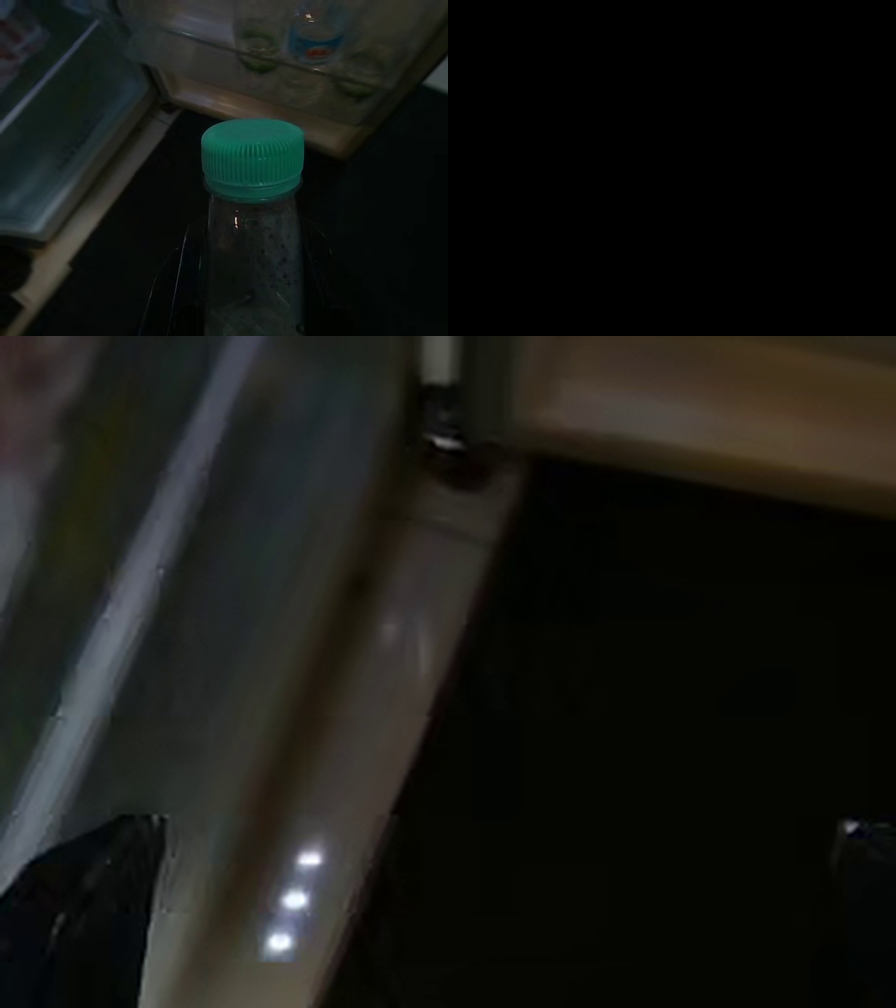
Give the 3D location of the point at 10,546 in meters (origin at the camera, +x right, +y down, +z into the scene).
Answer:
(-0.162, -0.046, 0.459)

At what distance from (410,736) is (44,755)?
1.109 feet

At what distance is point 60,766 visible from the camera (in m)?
0.450

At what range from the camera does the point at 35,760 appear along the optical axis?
45.3 centimetres

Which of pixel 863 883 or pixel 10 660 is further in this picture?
pixel 10 660

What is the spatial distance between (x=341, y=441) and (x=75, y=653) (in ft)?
0.943

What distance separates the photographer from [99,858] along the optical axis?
0.095m

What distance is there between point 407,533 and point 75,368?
0.346m

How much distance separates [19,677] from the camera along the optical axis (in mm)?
459

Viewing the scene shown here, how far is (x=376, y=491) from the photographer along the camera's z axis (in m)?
0.777

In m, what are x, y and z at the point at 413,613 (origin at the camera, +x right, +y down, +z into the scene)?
(-0.023, -0.037, 0.793)

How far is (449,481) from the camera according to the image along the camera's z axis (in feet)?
2.680

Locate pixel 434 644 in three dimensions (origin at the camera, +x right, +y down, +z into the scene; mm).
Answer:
(-9, -17, 787)

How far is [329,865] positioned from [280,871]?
0.096 ft

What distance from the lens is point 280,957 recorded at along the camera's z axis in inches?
28.52

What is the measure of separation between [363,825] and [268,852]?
5.9 centimetres

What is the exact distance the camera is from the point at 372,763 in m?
0.763

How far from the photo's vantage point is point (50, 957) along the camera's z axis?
82 millimetres

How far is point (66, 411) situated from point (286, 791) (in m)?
0.329
